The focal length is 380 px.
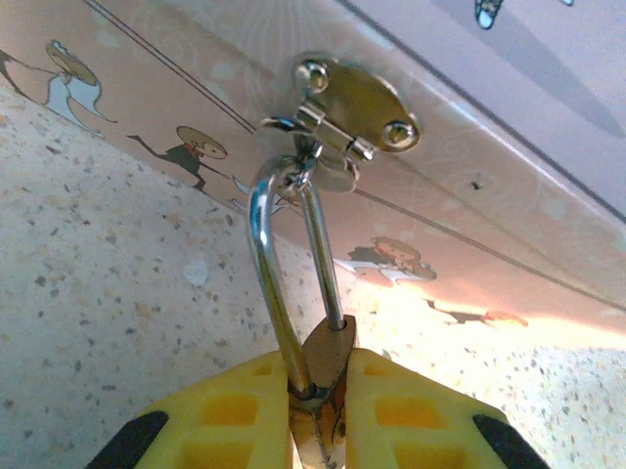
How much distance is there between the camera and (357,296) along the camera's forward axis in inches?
5.42

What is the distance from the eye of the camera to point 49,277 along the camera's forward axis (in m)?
0.10

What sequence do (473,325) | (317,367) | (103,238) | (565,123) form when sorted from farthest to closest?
1. (473,325)
2. (103,238)
3. (317,367)
4. (565,123)

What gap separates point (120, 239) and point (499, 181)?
0.326 ft

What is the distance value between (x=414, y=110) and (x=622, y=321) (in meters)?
0.08

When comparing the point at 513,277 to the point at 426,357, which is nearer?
the point at 513,277

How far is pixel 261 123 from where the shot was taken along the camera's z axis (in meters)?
0.07

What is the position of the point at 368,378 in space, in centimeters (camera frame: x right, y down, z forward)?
(1.1, 2.9, 7.6)

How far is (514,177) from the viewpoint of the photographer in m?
0.06

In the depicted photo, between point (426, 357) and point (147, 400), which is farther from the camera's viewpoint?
point (426, 357)

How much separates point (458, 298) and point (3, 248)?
0.13m

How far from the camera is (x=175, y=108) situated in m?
0.08

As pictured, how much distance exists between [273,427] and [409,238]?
54 millimetres

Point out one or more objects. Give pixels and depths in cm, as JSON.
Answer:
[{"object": "padlock", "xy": [329, 363], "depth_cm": 8.6}]

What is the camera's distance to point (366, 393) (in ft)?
0.23

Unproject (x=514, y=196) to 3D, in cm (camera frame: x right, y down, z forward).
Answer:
(3.5, -0.6, 6.5)

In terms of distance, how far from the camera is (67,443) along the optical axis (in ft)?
0.31

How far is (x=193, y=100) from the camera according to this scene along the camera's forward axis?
0.08 m
